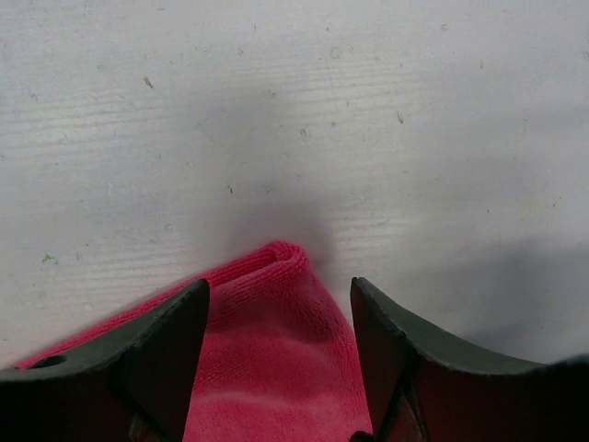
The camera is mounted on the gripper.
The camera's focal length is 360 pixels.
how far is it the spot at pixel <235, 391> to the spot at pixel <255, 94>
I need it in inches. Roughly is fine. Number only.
5
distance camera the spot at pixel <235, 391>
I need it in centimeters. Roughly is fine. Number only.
17
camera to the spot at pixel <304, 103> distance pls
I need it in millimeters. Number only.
152
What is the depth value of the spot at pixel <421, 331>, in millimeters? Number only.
90
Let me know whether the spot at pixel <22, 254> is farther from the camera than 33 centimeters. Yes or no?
no
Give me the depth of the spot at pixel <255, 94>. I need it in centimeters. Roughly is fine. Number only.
15
